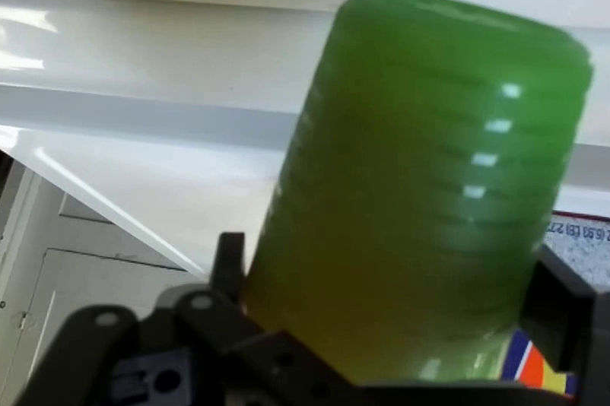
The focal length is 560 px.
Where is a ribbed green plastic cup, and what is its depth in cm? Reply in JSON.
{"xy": [428, 158], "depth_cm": 11.9}
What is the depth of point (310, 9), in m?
0.218
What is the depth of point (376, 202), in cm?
12.4
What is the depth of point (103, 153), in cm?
44.7
